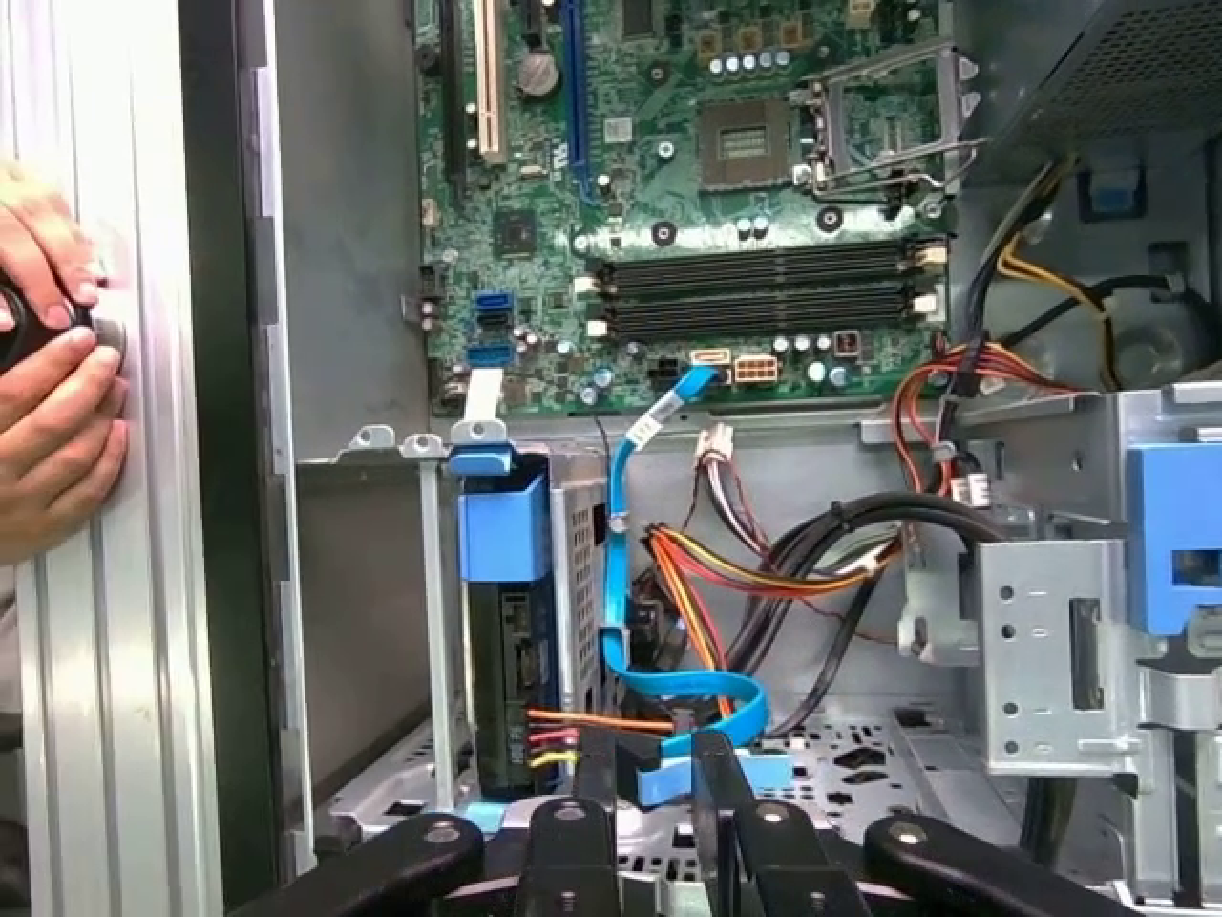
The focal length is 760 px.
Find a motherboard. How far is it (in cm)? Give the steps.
Pixel: (669, 186)
Edges: (422, 208), (948, 208)
Size in the image = 948 − 422 = 526 px
True size ≈ 24.3 cm
Distance from the camera = focal length × true size / size in the image = 760 × 24.3 / 526 = 35.1 cm
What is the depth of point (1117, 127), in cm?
28.2
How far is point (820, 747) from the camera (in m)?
0.323
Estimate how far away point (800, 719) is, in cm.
34.0
